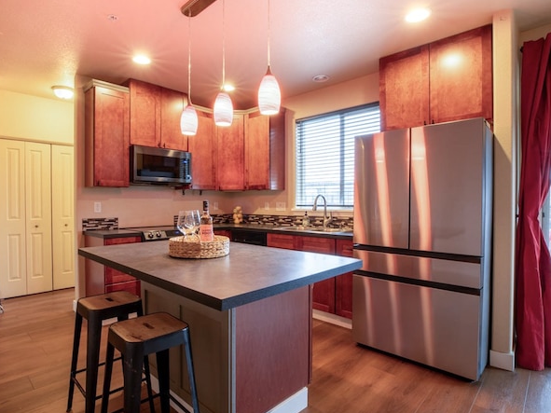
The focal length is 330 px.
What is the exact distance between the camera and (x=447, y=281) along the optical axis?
91.3 inches

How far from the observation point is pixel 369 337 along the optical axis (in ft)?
8.86

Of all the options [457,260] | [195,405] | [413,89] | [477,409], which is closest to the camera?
[195,405]

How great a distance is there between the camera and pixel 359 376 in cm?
232

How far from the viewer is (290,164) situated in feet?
14.2

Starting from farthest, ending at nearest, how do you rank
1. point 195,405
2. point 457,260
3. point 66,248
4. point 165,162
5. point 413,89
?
point 66,248 > point 165,162 > point 413,89 > point 457,260 > point 195,405

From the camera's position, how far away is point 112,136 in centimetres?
352

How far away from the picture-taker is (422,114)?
112 inches

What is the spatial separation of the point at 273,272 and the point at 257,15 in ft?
6.55

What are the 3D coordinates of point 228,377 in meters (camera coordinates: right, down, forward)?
(-0.22, 0.79, 1.51)

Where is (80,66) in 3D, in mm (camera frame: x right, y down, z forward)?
(-2006, -1439, 3351)

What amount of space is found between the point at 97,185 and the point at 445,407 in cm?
360

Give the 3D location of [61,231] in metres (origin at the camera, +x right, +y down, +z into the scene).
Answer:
(-3.04, 0.36, 4.61)

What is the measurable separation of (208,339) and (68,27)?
103 inches

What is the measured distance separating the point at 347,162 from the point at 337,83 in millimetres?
943

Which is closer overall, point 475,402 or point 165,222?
point 475,402

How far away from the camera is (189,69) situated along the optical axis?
3280 mm

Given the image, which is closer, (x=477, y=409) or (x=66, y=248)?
(x=477, y=409)

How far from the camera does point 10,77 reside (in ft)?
12.0

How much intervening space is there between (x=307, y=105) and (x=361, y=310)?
2.62m

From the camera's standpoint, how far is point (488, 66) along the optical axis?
2501mm

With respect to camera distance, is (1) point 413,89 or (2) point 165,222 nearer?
(1) point 413,89

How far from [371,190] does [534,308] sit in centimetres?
146
